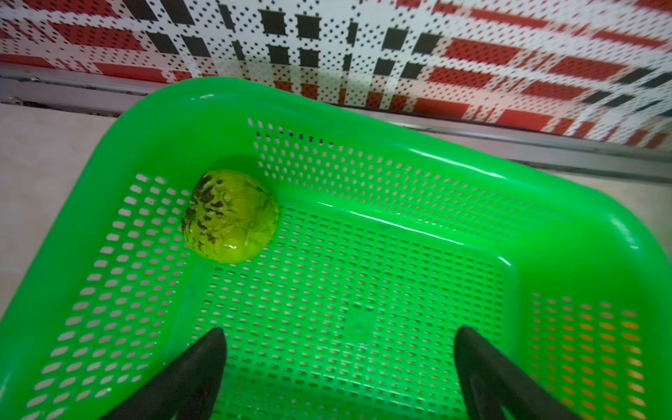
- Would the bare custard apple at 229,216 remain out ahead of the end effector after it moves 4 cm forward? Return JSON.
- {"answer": true}
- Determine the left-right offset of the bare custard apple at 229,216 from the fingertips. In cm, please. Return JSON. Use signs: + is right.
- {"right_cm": -8}
